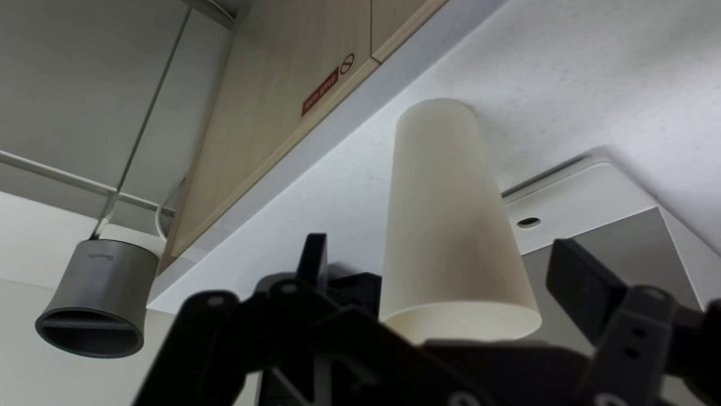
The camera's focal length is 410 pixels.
<question>Which is farther from the spot the photo was taken from, the point at (102, 107) or the cup at (445, 208)?</question>
<answer>the point at (102, 107)</answer>
<question>Which is the far one, the point at (434, 163) or the point at (654, 308)?</question>
<answer>the point at (434, 163)</answer>
<question>Is the point at (494, 327) nearer the camera than the point at (17, 318) is? True or false?</question>
<answer>true</answer>
<question>Nearer to camera: the point at (166, 31), or the point at (317, 127)?</question>
<answer>the point at (317, 127)</answer>
